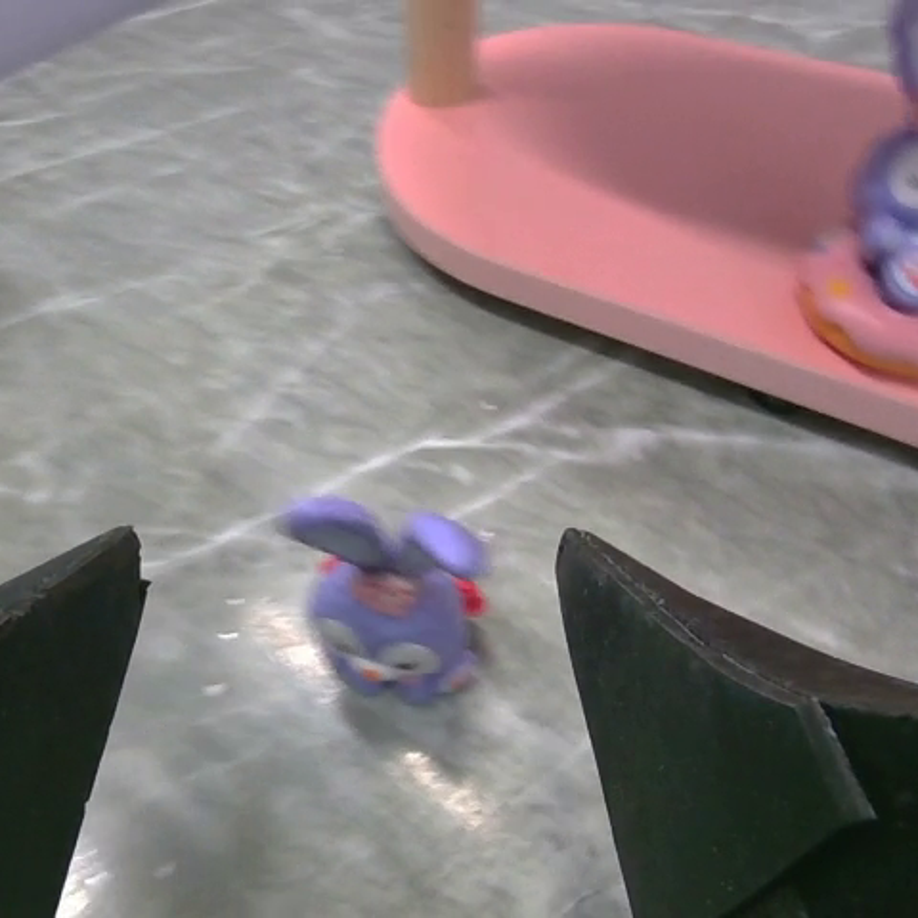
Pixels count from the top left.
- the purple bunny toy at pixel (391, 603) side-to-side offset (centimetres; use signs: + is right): +0.9
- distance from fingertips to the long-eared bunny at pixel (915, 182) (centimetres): 18.5
